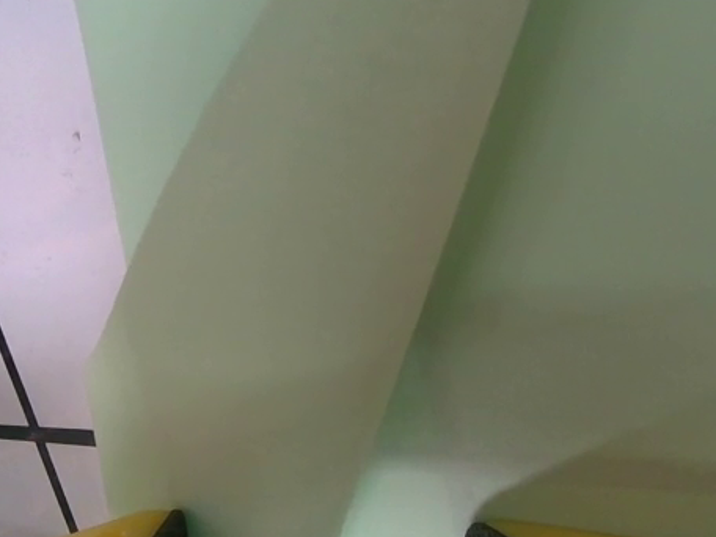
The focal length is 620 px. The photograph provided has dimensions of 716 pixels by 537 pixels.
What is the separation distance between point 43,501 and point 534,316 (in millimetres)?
116

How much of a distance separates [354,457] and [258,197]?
37 mm

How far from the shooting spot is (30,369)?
115mm

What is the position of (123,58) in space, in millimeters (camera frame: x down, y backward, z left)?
(-28, -83, 31)

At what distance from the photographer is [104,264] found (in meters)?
0.096

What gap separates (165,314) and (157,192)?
0.018 meters

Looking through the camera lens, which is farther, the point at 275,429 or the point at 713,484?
the point at 275,429

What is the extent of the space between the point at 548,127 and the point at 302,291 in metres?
0.035

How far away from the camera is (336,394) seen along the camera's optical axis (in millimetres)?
80

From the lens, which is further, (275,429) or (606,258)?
(275,429)

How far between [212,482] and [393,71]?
67mm

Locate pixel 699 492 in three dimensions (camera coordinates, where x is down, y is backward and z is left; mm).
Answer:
(24, -66, -36)

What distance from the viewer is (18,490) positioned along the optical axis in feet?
0.432

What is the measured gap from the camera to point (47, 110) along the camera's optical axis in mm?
92

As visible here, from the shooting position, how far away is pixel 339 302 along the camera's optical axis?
0.076 m

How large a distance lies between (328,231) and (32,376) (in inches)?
3.00

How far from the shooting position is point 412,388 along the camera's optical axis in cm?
7.6

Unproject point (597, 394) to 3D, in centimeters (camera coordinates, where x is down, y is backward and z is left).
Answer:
(1.4, -6.7, -2.6)

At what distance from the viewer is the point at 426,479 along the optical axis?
8.0 cm

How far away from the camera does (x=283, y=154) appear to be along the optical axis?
75 millimetres
